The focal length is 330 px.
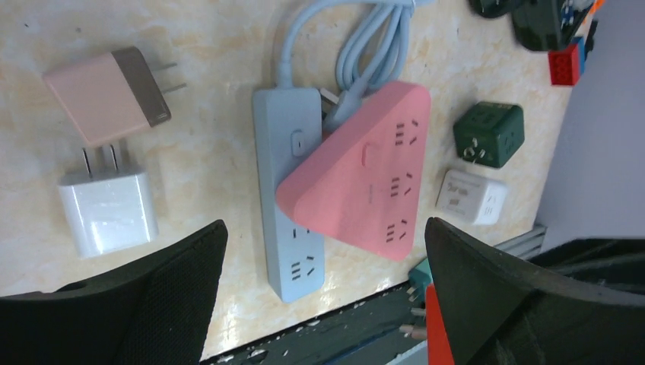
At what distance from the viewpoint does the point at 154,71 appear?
7.69 inches

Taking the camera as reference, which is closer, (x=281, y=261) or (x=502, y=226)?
(x=281, y=261)

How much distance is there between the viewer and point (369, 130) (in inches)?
8.85

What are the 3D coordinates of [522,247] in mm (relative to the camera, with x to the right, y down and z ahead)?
(385, 129, 646)

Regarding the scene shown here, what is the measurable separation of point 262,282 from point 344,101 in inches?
6.65

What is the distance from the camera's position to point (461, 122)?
38.6 centimetres

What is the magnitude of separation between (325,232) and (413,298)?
10.29 inches

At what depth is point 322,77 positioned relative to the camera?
0.266 m

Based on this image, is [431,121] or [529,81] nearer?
[431,121]

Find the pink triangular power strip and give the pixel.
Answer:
[357,172]

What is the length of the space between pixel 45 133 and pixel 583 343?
235 mm

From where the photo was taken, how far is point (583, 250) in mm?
184

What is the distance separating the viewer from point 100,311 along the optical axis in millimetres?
62

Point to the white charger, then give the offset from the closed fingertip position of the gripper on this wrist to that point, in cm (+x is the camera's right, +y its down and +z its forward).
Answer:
[109,213], offset (-11.9, -0.3, 2.8)

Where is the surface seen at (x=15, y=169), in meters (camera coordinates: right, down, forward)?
(-0.163, -0.007, 0.170)

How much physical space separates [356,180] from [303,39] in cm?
11.4

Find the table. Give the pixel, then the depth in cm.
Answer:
(206,46), 20.8 cm

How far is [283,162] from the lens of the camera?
0.233 meters

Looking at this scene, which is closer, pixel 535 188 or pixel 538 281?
pixel 538 281

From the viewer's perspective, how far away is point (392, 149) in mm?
240
